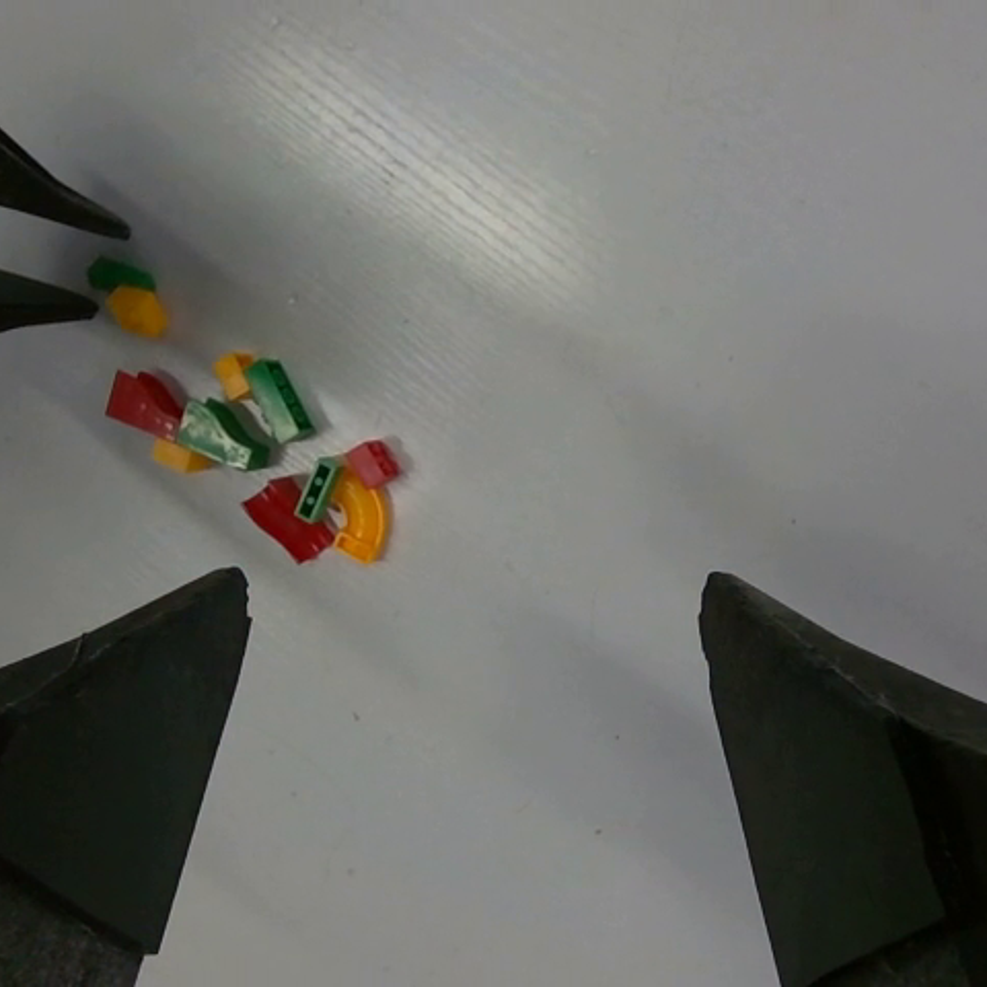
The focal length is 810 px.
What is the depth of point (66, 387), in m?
0.336
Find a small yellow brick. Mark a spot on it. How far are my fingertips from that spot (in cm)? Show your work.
Where the fingertips would meet: pixel (470, 589), depth: about 14.9 cm
Small yellow brick: pixel (138, 309), depth: about 31.4 cm
Forward = object depth - fingertip depth = 31.4 - 14.9 = 16.5 cm
Right of the fingertips: about -13.5 cm
Down from the fingertips: about -8.9 cm
Distance = sqrt(forward^2 + right^2 + down^2) = sqrt(16.5^2 + (-13.5)^2 + (-8.9)^2) = 23.1 cm
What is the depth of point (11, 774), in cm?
7.7
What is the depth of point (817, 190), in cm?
27.6
